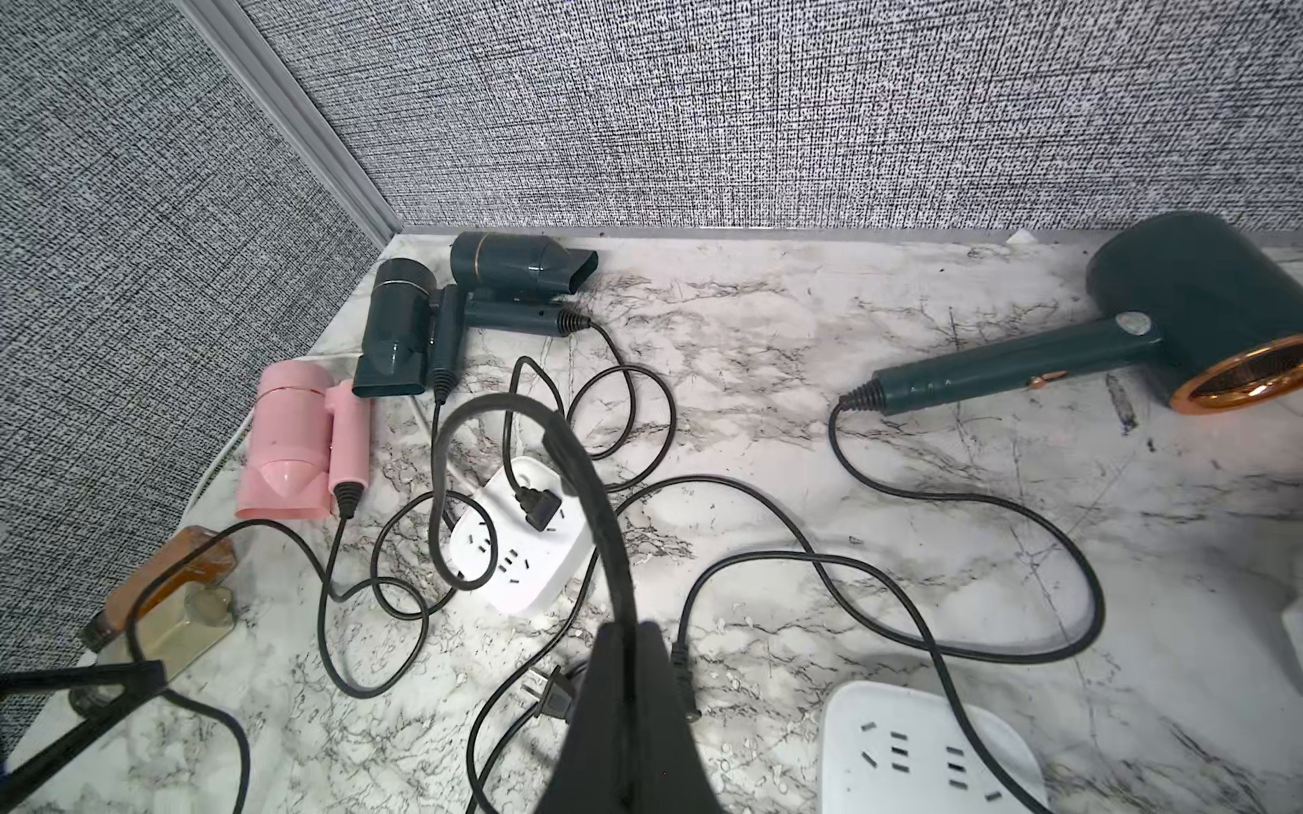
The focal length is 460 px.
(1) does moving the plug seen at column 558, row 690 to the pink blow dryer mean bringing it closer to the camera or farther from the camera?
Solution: farther
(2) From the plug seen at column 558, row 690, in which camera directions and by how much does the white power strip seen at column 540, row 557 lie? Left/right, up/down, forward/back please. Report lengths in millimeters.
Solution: 21 millimeters to the left, then 68 millimeters up, then 41 millimeters forward
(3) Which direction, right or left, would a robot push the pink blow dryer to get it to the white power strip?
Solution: right
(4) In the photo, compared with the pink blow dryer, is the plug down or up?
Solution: down
